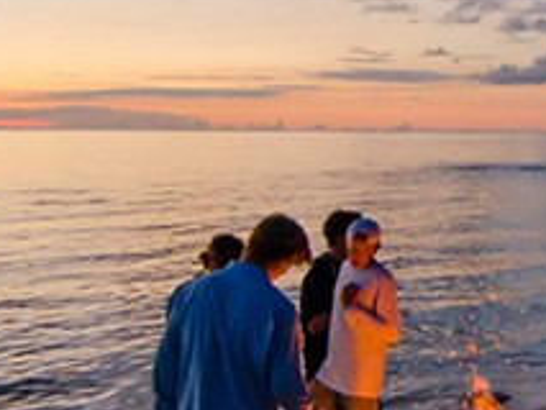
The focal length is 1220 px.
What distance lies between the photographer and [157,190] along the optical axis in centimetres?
7935

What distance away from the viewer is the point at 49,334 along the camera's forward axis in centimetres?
2398

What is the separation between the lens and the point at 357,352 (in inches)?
322

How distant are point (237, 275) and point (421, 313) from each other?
19366 millimetres

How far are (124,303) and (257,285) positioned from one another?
73.6ft

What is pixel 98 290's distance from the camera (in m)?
30.8

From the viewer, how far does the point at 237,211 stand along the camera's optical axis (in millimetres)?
62417

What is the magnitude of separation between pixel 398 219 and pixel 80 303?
2792 centimetres

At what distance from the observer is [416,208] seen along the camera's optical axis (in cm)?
6085

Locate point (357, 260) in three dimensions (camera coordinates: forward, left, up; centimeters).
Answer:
(813, -57, -36)

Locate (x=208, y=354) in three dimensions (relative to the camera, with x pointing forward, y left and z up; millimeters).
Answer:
(6009, 280, -718)

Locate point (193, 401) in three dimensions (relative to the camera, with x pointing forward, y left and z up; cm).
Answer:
(603, 35, -94)

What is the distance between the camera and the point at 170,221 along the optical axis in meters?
54.5

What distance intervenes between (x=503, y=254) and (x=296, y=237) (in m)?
32.0

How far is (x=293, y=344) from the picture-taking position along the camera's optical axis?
6.03 meters

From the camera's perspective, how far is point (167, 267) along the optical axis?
36236mm
